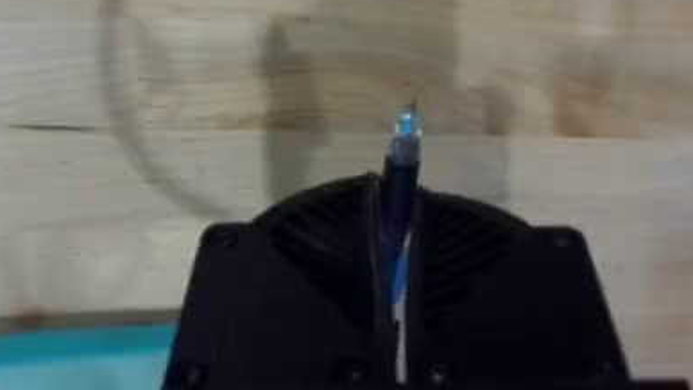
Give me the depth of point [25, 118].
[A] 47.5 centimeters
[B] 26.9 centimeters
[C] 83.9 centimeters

[B]

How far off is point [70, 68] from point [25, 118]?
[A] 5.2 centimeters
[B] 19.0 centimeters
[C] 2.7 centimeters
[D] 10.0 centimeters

[C]

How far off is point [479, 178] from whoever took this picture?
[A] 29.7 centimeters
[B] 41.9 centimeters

[A]

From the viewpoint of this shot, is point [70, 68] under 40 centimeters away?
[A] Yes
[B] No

[A]

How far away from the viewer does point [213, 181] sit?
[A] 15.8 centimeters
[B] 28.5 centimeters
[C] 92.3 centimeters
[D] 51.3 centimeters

[B]

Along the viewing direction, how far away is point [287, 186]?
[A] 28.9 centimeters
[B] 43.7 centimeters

[A]

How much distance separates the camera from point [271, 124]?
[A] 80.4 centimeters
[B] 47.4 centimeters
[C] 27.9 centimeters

[C]

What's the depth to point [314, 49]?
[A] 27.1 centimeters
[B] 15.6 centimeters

[A]

